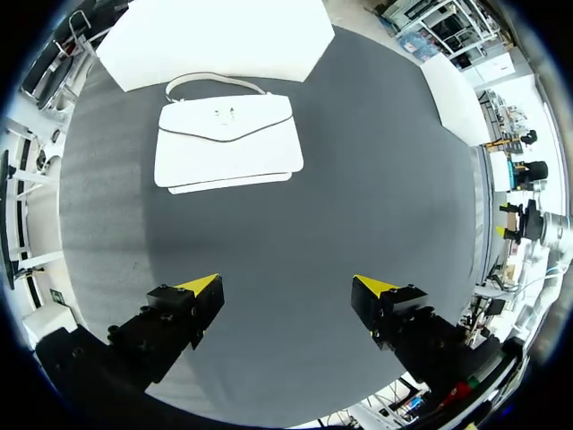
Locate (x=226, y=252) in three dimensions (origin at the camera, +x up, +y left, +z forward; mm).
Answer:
(-61, 94, 288)

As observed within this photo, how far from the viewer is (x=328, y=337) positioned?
339mm

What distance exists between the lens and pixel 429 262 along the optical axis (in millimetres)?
430

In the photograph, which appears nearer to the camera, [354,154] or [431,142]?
[354,154]

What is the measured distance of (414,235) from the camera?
40.4 centimetres

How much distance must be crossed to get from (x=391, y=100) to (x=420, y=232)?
367 millimetres

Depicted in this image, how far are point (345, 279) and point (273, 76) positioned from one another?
41.7 cm

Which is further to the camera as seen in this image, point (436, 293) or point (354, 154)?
point (436, 293)

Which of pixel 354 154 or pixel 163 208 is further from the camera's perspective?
pixel 354 154

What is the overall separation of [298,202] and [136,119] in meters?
0.35

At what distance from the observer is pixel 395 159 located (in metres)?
0.39

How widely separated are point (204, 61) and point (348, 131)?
1.009 feet

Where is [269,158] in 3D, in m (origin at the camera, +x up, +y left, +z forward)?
(0.072, 0.021, 0.239)

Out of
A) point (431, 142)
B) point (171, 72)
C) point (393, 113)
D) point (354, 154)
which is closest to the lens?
point (171, 72)

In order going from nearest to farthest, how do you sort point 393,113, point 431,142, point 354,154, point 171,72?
point 171,72 → point 354,154 → point 393,113 → point 431,142

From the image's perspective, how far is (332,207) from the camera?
0.34 metres

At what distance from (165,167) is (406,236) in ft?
1.64

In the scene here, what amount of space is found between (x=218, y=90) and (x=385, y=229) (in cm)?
44.0

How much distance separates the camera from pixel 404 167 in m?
0.39

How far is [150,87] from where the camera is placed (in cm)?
23.5

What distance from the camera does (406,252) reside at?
0.40 meters

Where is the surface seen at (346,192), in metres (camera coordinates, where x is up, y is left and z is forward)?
(0.041, -0.115, 0.346)

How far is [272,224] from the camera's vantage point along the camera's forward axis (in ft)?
1.01
